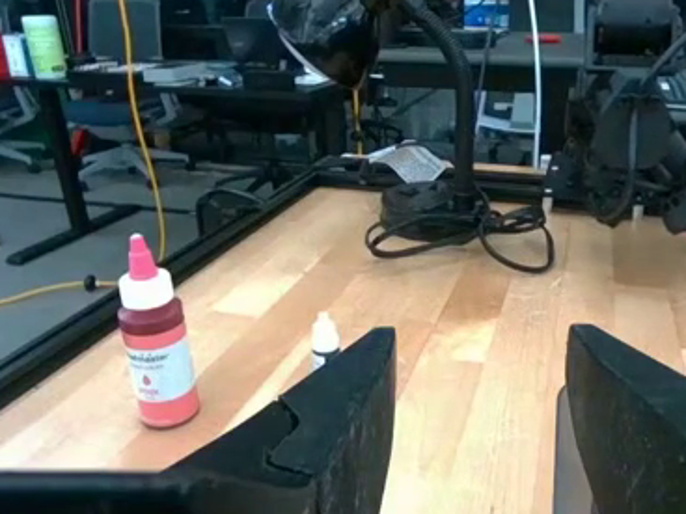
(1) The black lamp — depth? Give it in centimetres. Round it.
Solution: 61
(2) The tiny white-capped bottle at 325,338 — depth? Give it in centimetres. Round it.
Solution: 40
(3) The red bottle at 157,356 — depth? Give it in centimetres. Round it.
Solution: 35
